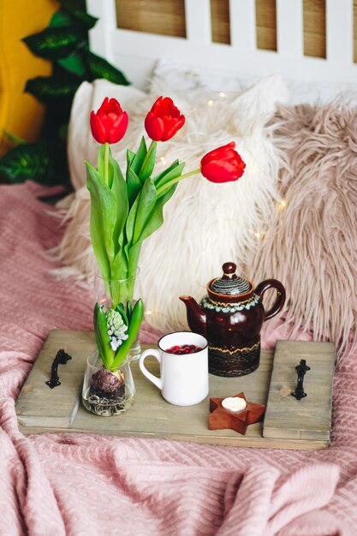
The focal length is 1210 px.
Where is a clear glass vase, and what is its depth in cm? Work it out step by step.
Pixel: (116, 297)
Opposite edges: (98, 271), (139, 357)
Size in pixels = sqrt((139 - 98)**2 + (357 - 271)**2) = 95 px
True size ~ 12.7 cm
Distance from the camera = focal length * true size / size in pixels = 1210 * 12.7 / 95 = 161.8 cm
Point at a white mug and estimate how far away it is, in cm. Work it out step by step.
Pixel: (180, 369)
Opposite edges: (172, 333), (188, 405)
Size in pixels = sqrt((188 - 172)**2 + (405 - 333)**2) = 74 px
True size ~ 9.7 cm
Distance from the camera = focal length * true size / size in pixels = 1210 * 9.7 / 74 = 158.6 cm
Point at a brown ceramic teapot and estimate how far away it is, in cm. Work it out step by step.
Pixel: (233, 320)
Opposite edges: (224, 375), (235, 265)
Size in pixels = sqrt((235 - 224)**2 + (375 - 265)**2) = 111 px
True size ~ 15.0 cm
Distance from the camera = focal length * true size / size in pixels = 1210 * 15.0 / 111 = 163.5 cm
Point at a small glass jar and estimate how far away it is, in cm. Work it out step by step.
Pixel: (107, 388)
Opposite edges: (94, 352), (118, 414)
Size in pixels = sqrt((118 - 94)**2 + (414 - 352)**2) = 66 px
True size ~ 8.8 cm
Distance from the camera = focal length * true size / size in pixels = 1210 * 8.8 / 66 = 161.3 cm
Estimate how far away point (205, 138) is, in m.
1.85
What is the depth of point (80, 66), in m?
2.36
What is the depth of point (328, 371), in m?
1.67
